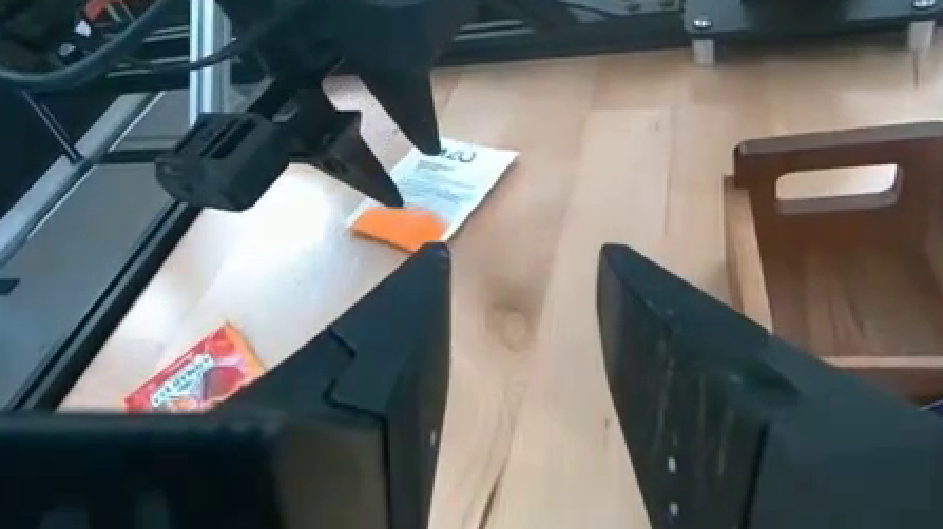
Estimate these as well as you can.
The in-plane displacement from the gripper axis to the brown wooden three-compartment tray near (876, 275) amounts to 145 millimetres right and 66 millimetres down.
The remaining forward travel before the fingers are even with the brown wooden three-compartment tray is 127 millimetres.
